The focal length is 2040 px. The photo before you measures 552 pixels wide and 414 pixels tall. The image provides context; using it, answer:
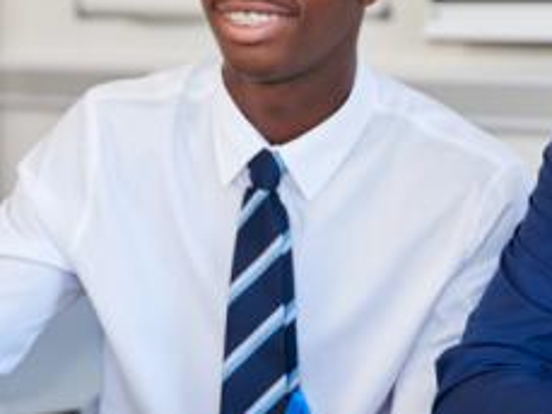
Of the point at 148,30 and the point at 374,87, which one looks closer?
the point at 374,87

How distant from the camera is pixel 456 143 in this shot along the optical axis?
6.80ft

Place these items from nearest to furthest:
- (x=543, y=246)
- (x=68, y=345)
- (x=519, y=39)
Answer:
1. (x=543, y=246)
2. (x=68, y=345)
3. (x=519, y=39)

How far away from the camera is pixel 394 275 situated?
80.4 inches

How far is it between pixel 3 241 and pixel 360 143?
377mm

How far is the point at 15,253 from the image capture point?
6.74ft

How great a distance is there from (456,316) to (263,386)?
0.20 m

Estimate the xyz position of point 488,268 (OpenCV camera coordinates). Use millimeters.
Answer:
(209, 61, 2015)

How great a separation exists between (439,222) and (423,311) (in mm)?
94

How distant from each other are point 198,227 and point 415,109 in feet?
0.84

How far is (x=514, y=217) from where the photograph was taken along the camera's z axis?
2.03 m

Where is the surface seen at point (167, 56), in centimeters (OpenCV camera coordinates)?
(-29, -40, 541)

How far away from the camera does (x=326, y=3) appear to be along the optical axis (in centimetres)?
208

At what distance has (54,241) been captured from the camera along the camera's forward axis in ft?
6.85

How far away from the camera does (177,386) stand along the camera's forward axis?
2.09 meters

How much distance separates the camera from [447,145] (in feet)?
6.80

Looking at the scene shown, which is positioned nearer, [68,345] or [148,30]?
[68,345]

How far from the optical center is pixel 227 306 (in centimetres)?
198

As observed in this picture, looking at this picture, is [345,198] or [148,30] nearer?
[345,198]

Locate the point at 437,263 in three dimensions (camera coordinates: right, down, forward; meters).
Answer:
(0.16, 0.06, 2.03)

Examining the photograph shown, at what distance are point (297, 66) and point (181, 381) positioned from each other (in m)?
0.34

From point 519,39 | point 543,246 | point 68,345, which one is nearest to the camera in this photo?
point 543,246

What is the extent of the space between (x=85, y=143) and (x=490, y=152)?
0.42 m
